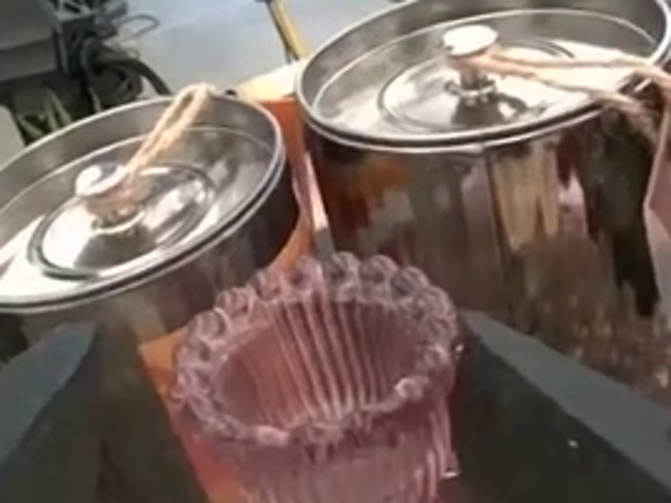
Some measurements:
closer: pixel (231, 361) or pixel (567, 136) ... pixel (231, 361)
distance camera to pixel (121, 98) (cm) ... 56.3
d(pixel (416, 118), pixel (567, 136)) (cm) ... 3.0
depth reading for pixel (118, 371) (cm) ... 13.8
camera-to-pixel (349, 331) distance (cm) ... 10.5
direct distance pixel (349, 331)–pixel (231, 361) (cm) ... 1.5
